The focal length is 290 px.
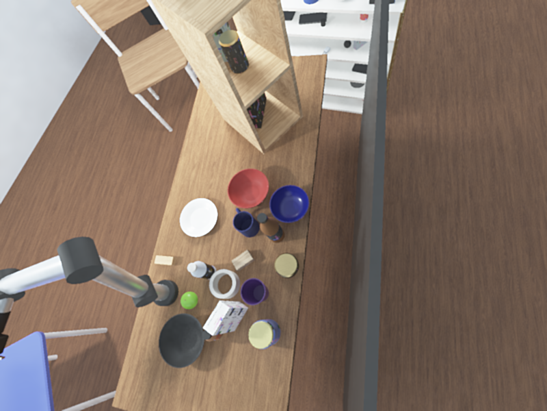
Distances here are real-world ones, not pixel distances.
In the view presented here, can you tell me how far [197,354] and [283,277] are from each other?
0.392 m

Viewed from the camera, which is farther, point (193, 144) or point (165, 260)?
point (193, 144)

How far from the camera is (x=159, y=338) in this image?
1.005 meters

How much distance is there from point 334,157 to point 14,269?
5.512 feet

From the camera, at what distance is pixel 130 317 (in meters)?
1.870

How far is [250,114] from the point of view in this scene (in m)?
1.166

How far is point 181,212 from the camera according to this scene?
1214 millimetres

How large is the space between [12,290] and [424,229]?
1.819 m

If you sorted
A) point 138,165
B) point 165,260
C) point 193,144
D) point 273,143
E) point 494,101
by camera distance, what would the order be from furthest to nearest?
point 138,165, point 494,101, point 193,144, point 273,143, point 165,260

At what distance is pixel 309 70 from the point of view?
1316 millimetres

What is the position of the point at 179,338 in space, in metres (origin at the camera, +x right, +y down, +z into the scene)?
(-0.339, 0.477, 1.039)

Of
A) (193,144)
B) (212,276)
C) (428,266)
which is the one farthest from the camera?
(428,266)

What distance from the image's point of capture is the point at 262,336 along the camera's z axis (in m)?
0.874

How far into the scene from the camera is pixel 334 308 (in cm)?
162.8

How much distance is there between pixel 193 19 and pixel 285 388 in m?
1.089

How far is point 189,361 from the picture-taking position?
0.977 m

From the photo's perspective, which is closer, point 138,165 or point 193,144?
point 193,144

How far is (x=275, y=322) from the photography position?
96.9 centimetres

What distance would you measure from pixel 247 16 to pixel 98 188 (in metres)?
1.935

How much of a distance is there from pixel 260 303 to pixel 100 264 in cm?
55.0

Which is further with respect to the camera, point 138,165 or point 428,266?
point 138,165

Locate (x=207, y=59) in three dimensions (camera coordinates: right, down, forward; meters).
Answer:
(-0.188, -0.416, 0.821)

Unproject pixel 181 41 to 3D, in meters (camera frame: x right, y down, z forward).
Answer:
(-0.284, -0.506, 0.890)
